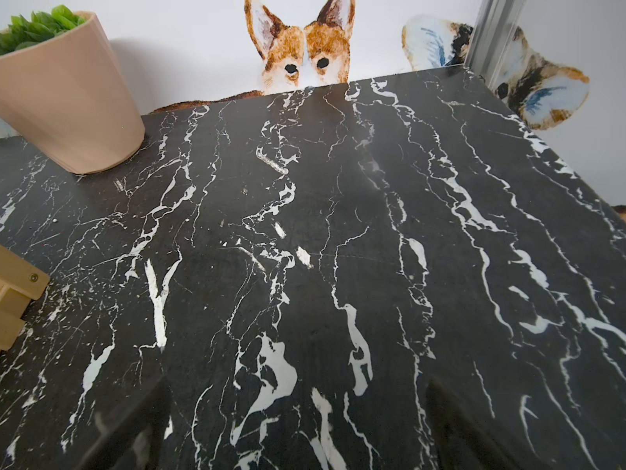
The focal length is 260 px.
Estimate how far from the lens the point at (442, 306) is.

About 17.5 centimeters.

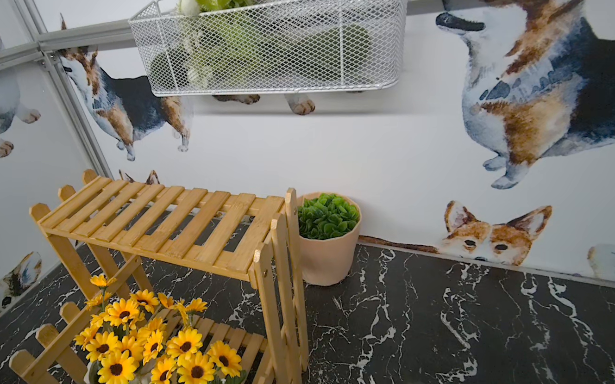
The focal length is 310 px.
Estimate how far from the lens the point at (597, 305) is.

About 54.5 centimeters.

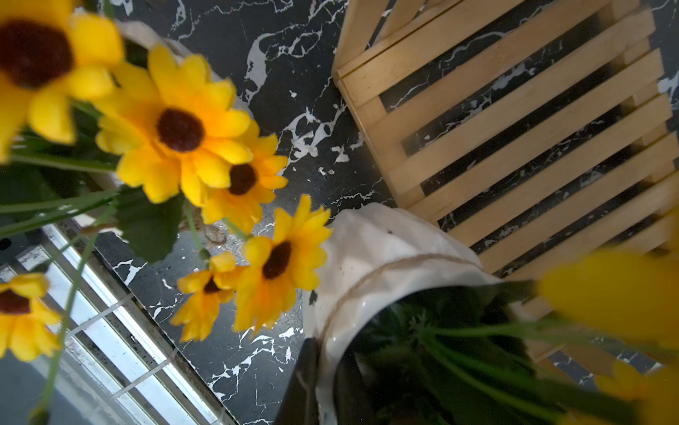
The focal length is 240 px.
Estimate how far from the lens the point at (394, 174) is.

About 17.2 centimeters.

